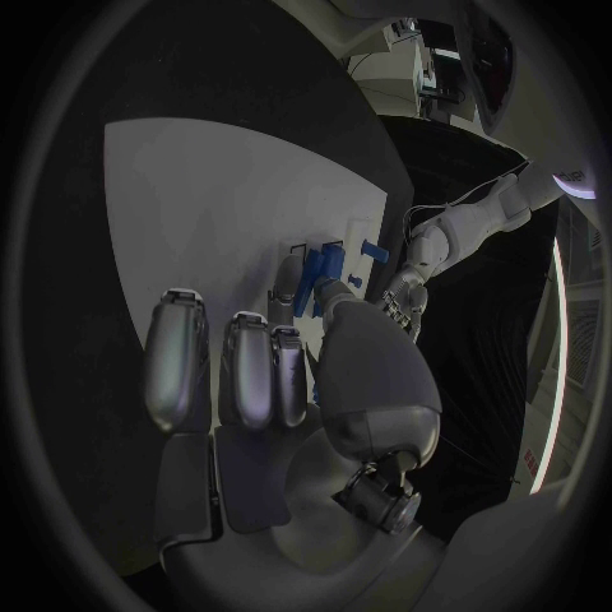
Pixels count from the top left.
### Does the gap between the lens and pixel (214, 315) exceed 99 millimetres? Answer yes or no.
yes

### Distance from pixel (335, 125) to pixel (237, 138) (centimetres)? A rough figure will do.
12 centimetres

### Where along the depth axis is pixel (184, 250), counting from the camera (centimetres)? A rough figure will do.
9 centimetres

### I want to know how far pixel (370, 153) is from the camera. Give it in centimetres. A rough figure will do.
22 centimetres

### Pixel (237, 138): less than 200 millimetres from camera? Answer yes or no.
yes

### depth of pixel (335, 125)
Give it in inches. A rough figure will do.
6 inches

